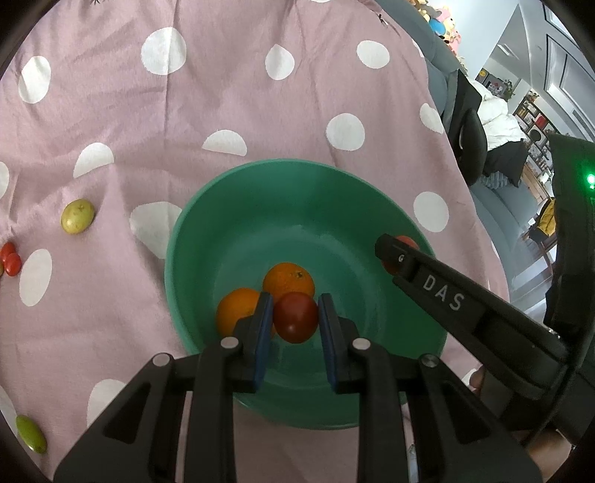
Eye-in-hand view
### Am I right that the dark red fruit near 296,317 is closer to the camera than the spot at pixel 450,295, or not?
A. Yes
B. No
B.

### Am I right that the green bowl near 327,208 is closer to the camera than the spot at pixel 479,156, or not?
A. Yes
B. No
A.

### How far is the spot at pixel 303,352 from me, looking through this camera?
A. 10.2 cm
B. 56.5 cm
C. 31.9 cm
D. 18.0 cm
D.

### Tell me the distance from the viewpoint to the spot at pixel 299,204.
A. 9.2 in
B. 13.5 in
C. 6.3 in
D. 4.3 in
A.

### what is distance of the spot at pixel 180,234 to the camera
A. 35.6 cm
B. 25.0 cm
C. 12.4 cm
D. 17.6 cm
C.

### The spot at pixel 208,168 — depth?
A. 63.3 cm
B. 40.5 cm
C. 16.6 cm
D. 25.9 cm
D.

